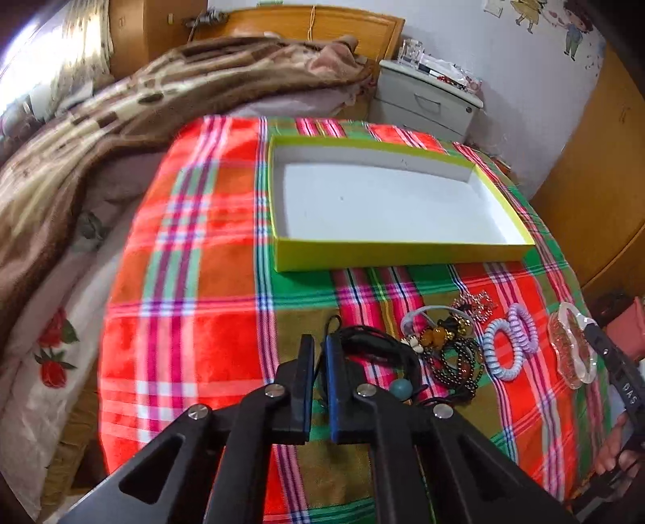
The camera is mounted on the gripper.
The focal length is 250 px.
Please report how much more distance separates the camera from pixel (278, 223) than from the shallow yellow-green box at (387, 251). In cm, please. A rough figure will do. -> 3 cm.
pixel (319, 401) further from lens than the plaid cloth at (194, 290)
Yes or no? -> No.
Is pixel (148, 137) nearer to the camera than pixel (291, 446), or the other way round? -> Pixel (291, 446).
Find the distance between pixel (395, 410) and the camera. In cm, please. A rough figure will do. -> 6 cm.
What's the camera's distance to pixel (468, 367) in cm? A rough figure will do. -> 15 cm.
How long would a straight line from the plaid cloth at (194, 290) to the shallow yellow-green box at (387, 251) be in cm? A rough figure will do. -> 14 cm.
